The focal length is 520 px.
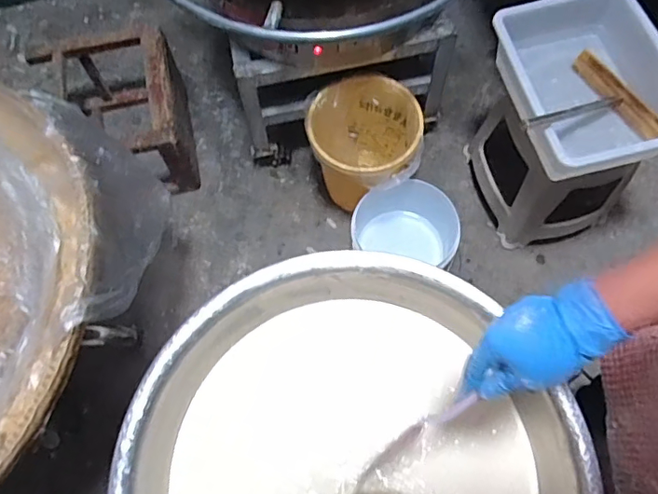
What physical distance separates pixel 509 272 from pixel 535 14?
1.880 ft

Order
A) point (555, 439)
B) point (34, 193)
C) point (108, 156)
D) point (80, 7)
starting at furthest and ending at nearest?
point (80, 7)
point (108, 156)
point (34, 193)
point (555, 439)

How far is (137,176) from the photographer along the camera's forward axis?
954 mm

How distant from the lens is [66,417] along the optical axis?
112.5 cm

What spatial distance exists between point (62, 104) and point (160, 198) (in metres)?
0.231

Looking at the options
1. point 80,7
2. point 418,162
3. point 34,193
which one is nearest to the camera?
point 34,193

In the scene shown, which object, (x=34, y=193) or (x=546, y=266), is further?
(x=546, y=266)

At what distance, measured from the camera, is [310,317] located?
759 mm

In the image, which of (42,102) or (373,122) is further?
(373,122)

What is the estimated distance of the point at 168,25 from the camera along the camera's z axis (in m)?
1.585

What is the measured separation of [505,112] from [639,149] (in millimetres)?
329

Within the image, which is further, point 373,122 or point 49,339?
point 373,122

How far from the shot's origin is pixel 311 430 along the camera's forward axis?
0.704 m

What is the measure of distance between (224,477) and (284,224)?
29.03 inches

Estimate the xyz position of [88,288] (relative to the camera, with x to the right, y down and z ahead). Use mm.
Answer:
(-332, 57, 713)

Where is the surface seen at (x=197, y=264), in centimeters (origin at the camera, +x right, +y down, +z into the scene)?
(-32.1, 4.2, 126.0)

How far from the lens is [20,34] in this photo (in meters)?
1.579

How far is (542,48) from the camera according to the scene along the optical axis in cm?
106.0

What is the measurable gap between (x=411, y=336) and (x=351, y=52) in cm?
61.2

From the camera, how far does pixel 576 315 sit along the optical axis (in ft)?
1.272

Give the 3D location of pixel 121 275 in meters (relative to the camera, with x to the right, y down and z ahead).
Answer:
(-0.314, 0.043, 0.784)

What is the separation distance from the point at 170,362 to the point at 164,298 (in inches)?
24.40

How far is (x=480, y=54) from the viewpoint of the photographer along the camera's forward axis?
1.536 meters
